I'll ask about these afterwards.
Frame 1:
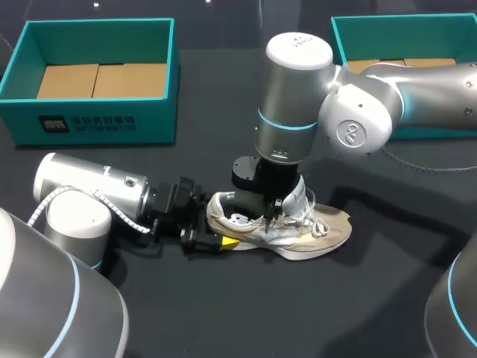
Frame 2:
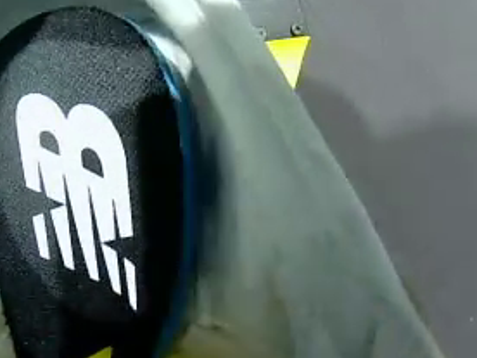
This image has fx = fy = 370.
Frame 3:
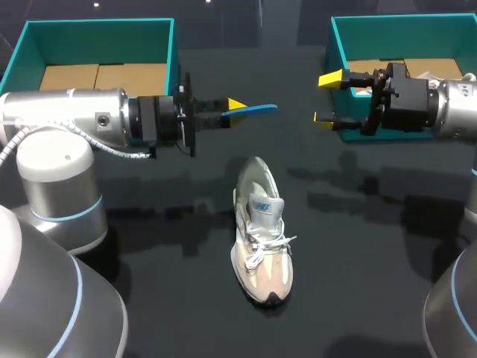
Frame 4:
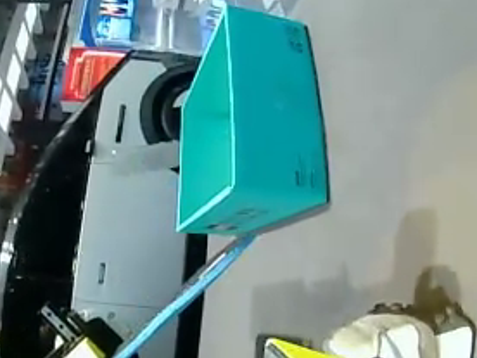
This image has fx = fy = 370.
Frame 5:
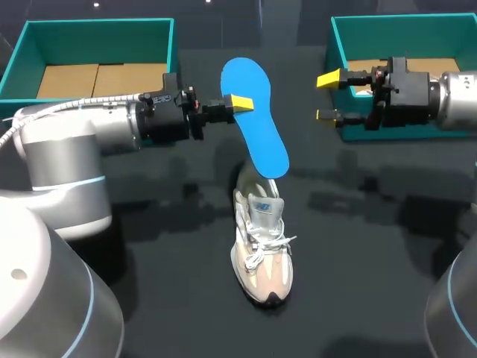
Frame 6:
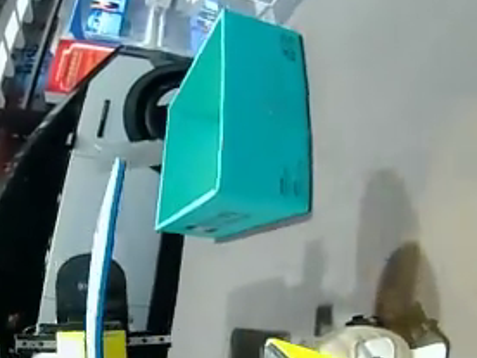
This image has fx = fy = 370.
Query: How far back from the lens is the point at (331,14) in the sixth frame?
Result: 505 mm
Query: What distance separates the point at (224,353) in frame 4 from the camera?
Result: 781 mm
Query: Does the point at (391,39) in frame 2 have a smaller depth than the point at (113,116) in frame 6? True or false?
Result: True
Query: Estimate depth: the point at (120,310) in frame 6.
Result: 304 mm
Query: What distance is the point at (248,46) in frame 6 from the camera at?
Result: 526 mm
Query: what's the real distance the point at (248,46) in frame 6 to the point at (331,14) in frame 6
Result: 139 mm
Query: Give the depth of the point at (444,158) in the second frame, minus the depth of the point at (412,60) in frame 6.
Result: -208 mm
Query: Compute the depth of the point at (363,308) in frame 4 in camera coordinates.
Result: 379 mm
